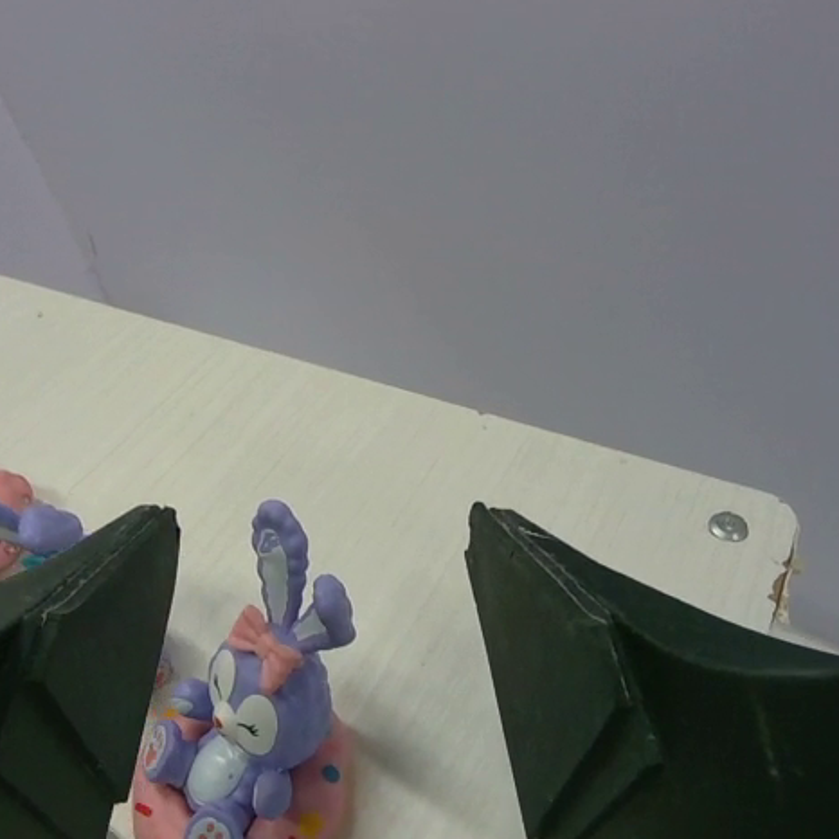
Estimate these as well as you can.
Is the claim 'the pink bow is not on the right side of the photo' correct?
yes
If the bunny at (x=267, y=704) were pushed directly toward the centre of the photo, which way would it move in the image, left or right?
right
